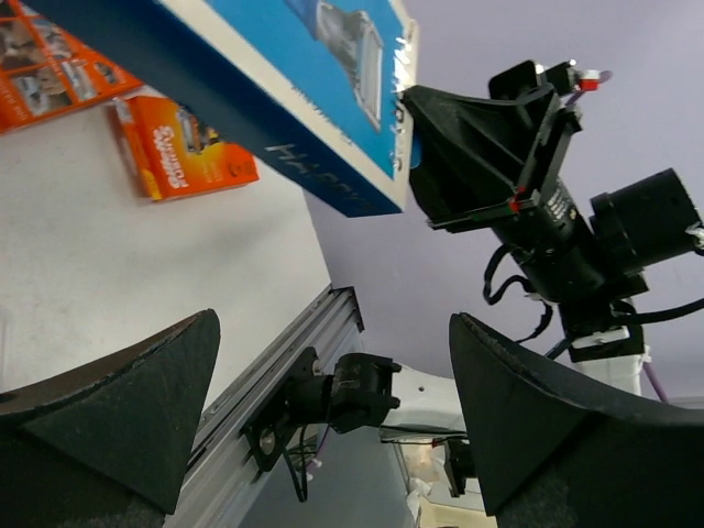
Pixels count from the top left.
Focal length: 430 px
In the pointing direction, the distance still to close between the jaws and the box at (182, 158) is 29cm.
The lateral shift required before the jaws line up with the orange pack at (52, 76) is 23cm left.
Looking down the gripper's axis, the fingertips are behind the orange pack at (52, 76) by 24cm.
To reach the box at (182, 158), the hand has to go left.
